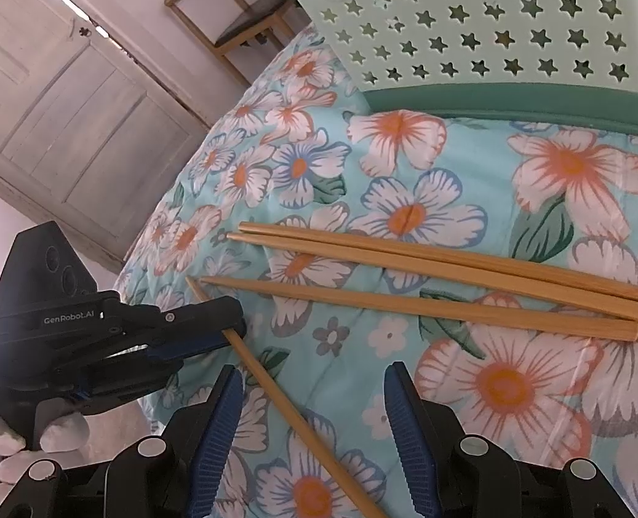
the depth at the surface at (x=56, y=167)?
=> 134.4 cm
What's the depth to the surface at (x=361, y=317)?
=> 16.0 cm
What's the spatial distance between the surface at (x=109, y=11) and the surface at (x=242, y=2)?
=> 58.0 cm
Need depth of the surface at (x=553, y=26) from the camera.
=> 11.6 cm
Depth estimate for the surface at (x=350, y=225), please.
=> 18.8 cm
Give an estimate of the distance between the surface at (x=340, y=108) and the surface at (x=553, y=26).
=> 15.6 cm
